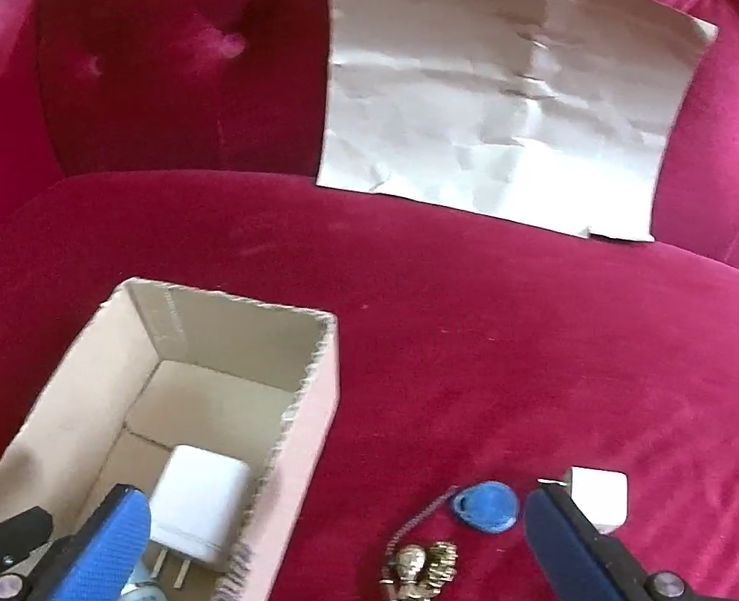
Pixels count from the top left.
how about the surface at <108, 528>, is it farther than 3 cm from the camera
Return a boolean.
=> True
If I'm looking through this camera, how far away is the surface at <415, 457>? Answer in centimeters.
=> I'd say 22.7 cm.
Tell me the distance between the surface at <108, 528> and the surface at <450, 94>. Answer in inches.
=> 15.2 in
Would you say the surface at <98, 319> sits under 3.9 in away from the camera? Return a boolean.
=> False
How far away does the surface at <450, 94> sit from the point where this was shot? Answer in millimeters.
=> The depth is 362 mm.
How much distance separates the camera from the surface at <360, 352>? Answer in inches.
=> Roughly 10.8 in.
